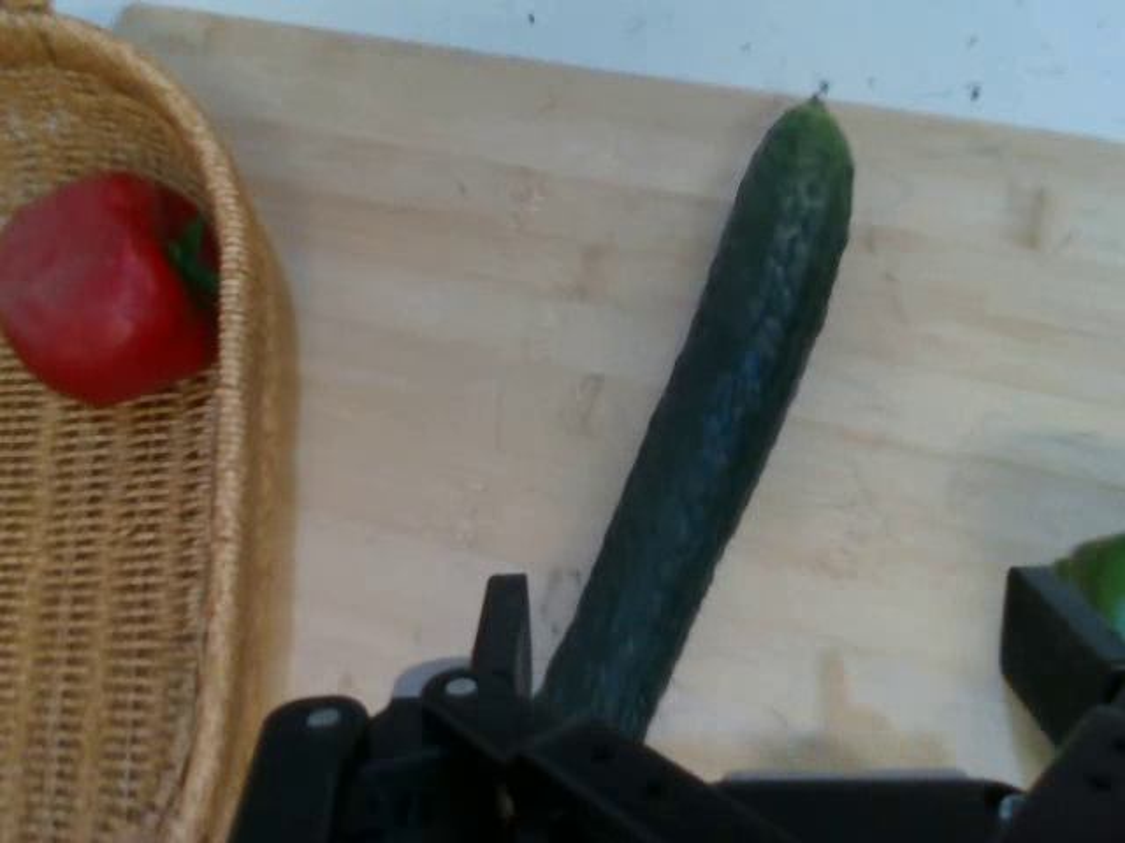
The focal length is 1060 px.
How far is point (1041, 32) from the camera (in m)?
0.367
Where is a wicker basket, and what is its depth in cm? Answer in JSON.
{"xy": [137, 504], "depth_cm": 38.6}
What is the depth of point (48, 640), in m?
0.377
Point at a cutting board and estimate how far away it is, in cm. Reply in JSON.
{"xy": [494, 227], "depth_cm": 39.9}
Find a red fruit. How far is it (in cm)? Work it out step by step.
Location: (108, 259)
Opposite edges: (108, 174), (108, 404)
Size in the image = 404 - 174 = 230 px
Actual size ≈ 7.6 cm
Depth = focal length × actual size / size in the image = 1060 × 7.6 / 230 = 35.0 cm
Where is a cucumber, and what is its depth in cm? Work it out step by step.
Location: (763, 302)
Opposite edges: (663, 395), (774, 440)
Size in the image = √((774 - 663)² + (440 - 395)²) = 120 px
Actual size ≈ 3.7 cm
Depth = focal length × actual size / size in the image = 1060 × 3.7 / 120 = 32.7 cm
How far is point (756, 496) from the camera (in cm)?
35.1
